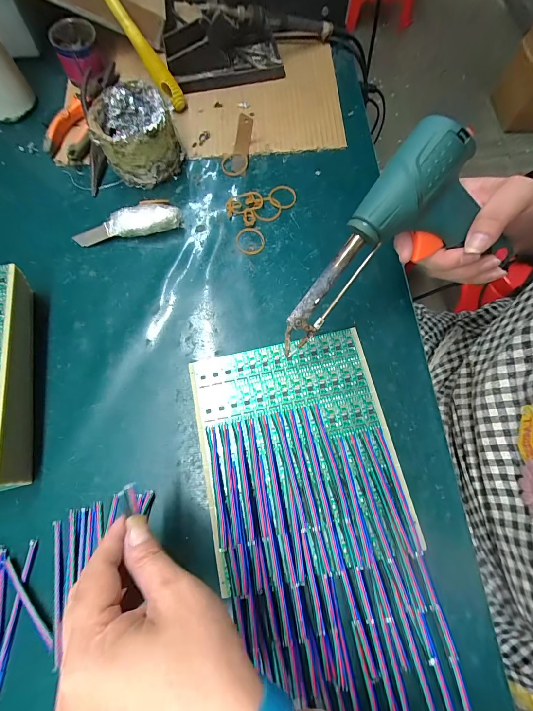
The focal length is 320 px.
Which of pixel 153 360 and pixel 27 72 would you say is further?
pixel 27 72

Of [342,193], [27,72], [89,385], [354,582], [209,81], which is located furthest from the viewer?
[27,72]

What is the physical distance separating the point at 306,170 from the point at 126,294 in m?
0.254

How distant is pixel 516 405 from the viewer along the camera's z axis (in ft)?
0.723

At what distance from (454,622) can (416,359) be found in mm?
206

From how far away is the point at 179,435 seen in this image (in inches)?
11.31

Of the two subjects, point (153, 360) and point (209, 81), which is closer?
point (153, 360)

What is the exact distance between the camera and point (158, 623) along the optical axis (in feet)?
0.496

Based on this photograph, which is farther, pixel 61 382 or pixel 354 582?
pixel 61 382

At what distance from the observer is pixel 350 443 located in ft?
0.914

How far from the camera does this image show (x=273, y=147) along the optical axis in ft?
1.265

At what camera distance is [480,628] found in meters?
0.237

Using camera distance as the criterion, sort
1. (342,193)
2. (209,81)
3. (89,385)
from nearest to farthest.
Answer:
1. (89,385)
2. (342,193)
3. (209,81)

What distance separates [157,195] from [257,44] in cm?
27.2

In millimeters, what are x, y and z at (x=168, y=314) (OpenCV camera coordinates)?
(-102, -42, 327)

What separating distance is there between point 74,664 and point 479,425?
0.906ft

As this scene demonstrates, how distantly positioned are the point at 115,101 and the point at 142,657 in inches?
16.99

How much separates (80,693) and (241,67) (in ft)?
1.939

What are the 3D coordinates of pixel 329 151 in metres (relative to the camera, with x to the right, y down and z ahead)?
(0.077, -0.249, 0.386)

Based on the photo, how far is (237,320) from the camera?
321 millimetres

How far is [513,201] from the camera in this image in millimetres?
233

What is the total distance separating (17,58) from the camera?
44.8 centimetres

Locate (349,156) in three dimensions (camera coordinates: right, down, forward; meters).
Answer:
(0.101, -0.243, 0.386)
